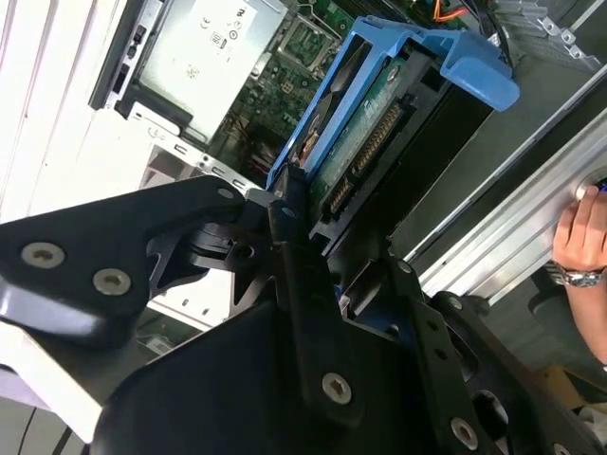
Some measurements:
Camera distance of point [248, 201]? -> 11.6 cm
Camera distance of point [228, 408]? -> 6.0 cm
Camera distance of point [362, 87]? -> 13.9 cm
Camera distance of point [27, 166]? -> 53.6 cm
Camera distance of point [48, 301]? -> 6.1 cm
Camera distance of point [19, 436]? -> 107.5 cm
